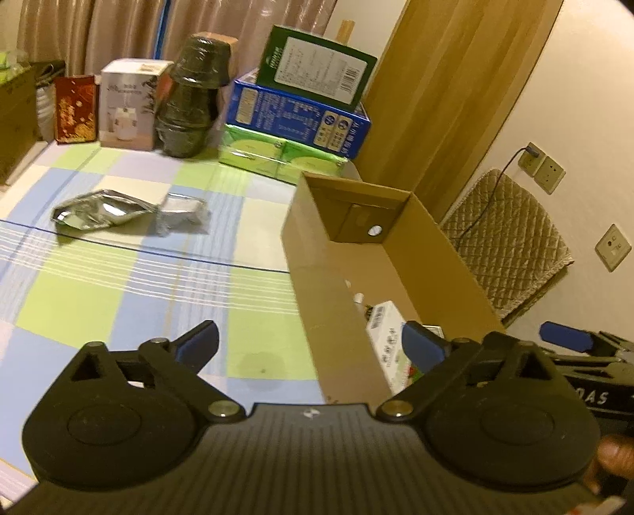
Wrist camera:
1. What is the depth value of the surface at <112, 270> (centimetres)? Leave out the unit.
34.1
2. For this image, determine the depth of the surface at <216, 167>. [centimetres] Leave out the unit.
58.7
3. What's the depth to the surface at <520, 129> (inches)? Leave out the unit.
28.3
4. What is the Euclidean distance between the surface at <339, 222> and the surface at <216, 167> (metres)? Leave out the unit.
0.290
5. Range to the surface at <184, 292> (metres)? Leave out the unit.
0.365
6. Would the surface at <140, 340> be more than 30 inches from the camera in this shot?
No.
